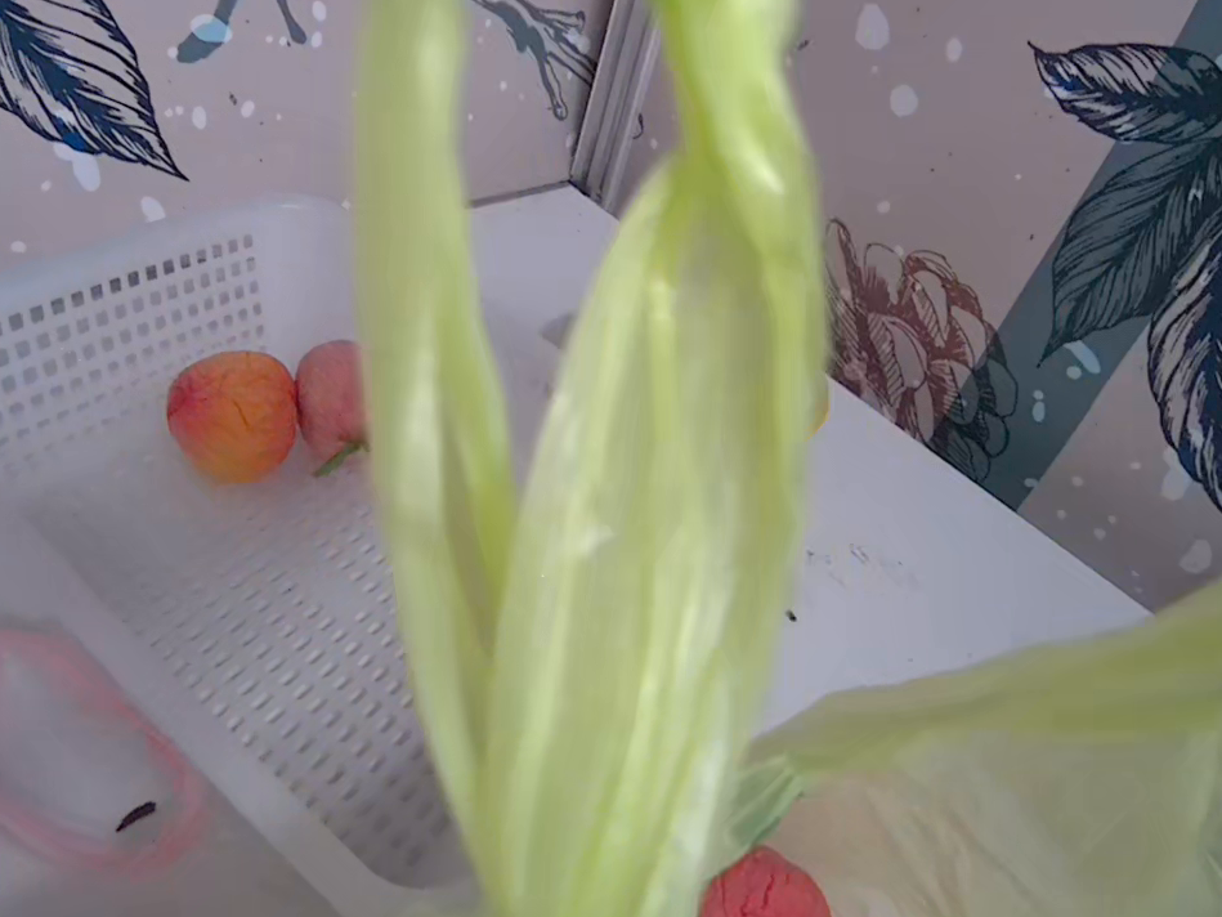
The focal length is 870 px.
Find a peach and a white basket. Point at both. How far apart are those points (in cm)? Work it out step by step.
Peach: pixel (227, 408), depth ≈ 44.8 cm
White basket: pixel (227, 591), depth ≈ 43.4 cm
Gap in the image plane ≈ 8.5 cm
Depth gap = 44.8 - 43.4 = 1.4 cm
Distance = sqrt(gap in the image plane^2 + depth gap^2) = sqrt(8.5^2 + 1.4^2) = 8.6 cm
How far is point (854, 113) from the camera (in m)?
0.74
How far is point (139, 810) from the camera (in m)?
0.35
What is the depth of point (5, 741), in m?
0.36
